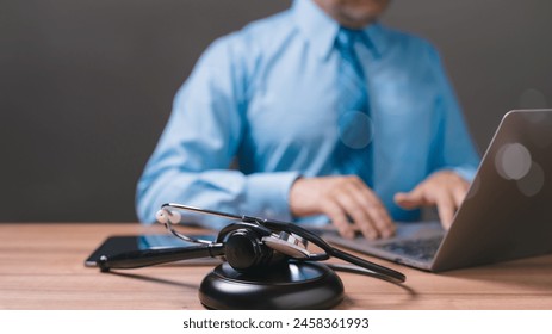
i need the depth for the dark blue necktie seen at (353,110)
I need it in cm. Its depth is about 162.8 cm.
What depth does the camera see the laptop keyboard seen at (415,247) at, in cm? Approximately 108.1 cm.
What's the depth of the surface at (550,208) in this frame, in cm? I'd say 102.0 cm.
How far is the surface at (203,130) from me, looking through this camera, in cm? Estimated at 152.2 cm.
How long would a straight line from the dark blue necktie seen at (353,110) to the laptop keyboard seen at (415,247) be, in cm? It comes to 58.2 cm.
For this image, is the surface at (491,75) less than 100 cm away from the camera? no
